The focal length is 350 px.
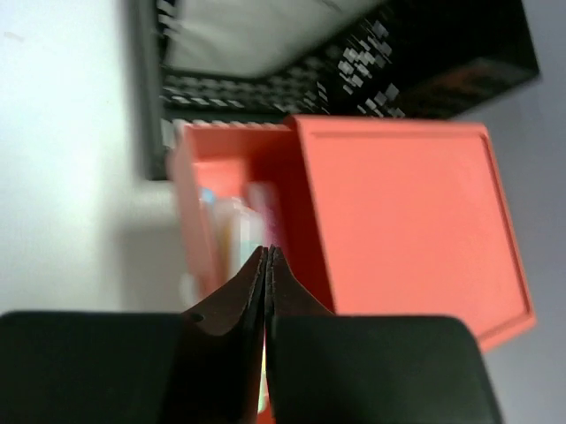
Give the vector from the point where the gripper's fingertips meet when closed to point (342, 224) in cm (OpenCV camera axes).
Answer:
(4.3, -1.2, 6.6)

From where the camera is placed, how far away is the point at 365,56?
389 millimetres

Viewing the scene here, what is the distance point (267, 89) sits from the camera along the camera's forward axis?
421 mm

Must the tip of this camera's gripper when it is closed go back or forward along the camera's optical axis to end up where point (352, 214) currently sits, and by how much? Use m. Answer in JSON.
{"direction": "forward", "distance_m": 0.072}

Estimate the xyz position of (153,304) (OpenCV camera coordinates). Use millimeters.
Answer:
(-135, 91, 359)

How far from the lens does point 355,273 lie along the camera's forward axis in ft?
0.70

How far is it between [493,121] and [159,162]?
0.39 m

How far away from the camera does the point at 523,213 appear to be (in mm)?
387

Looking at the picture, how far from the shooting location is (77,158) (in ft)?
1.15

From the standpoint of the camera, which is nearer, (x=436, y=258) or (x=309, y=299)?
(x=309, y=299)

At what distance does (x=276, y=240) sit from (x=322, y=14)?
0.23 metres

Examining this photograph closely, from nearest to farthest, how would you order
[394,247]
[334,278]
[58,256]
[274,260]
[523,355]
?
1. [274,260]
2. [334,278]
3. [394,247]
4. [58,256]
5. [523,355]

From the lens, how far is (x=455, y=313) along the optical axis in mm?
252

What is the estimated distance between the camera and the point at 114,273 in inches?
13.66

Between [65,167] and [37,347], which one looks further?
[65,167]

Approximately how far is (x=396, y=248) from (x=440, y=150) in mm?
98

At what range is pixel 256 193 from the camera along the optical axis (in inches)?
10.03

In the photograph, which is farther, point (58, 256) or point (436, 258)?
point (58, 256)

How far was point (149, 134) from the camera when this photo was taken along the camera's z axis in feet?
1.14

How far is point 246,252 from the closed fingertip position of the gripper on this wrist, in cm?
5.8

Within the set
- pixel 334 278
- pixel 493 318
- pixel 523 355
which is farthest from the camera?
pixel 523 355

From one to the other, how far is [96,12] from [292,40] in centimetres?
22.3

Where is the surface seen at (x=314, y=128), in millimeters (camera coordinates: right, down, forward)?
(20, -56, 219)

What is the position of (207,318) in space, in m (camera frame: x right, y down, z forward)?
(-0.016, 0.022, 0.075)

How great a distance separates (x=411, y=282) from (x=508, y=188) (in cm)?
25.6

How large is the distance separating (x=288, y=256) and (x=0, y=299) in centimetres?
26.1

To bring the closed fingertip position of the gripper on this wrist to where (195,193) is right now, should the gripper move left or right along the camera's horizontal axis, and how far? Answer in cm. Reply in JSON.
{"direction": "left", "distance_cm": 4.3}
